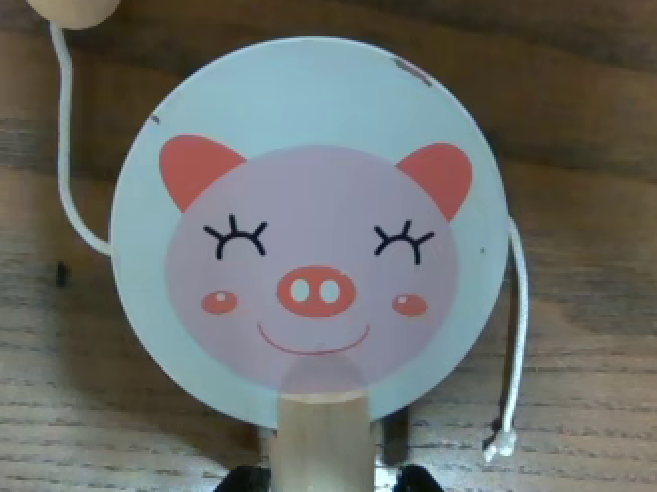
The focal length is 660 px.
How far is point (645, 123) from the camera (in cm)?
8.9
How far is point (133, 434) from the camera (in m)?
0.100
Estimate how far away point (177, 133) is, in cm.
7.8
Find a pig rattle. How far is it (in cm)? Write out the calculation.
Location: (316, 235)
Endpoints: (125, 313), (479, 131)
Span in the image = √((479 − 125)² + (313 − 131)²) = 398 px
Real span ≈ 5.1 cm
Distance from the camera = focal length × real span ÷ span in the image = 660 × 5.1 ÷ 398 = 8.5 cm
